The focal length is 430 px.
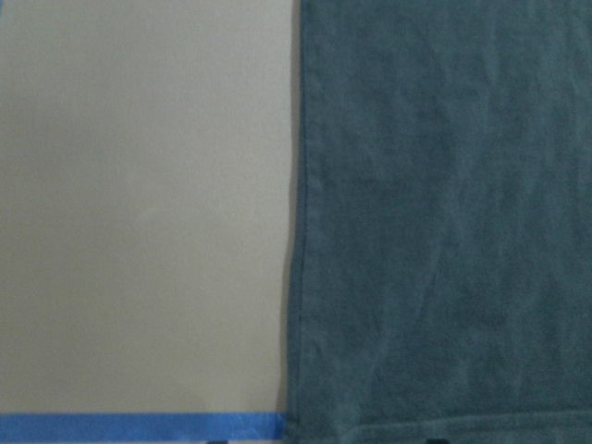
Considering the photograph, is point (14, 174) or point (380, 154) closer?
point (14, 174)

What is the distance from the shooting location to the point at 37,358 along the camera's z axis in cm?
14.7

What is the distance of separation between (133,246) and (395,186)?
108 mm

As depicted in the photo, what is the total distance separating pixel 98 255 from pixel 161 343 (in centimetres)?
3.9

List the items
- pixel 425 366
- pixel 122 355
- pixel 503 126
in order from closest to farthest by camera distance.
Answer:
pixel 122 355, pixel 425 366, pixel 503 126

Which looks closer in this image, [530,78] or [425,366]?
[425,366]

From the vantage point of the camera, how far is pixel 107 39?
16.9 cm

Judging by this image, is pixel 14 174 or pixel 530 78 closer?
pixel 14 174

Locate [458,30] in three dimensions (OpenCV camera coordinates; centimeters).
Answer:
(7.6, -9.1, 20.2)

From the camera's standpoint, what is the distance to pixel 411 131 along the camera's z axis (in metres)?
0.188

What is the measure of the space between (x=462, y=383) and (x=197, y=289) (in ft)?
0.372

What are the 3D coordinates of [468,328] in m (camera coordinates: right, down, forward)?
(0.072, 0.044, 0.180)

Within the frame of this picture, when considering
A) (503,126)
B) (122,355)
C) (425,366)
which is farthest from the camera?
(503,126)

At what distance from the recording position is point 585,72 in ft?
0.699

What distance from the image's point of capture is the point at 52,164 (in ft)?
0.517

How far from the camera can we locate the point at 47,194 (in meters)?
0.156

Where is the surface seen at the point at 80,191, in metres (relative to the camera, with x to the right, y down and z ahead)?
(-0.079, -0.012, 0.158)

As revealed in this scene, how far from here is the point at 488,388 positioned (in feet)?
0.585

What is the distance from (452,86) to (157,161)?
5.28 inches

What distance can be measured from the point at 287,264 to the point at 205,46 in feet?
0.312

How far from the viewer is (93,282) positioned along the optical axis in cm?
15.4

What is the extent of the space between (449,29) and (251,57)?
0.312 feet

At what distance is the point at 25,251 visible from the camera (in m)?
0.151
